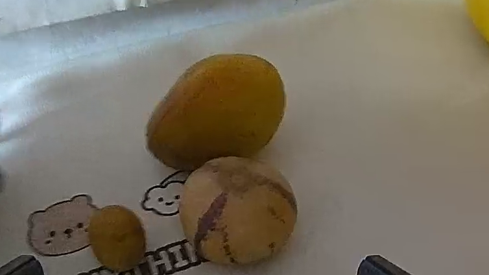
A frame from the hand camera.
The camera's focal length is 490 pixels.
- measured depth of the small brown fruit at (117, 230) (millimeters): 203
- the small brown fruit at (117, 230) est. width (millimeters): 25
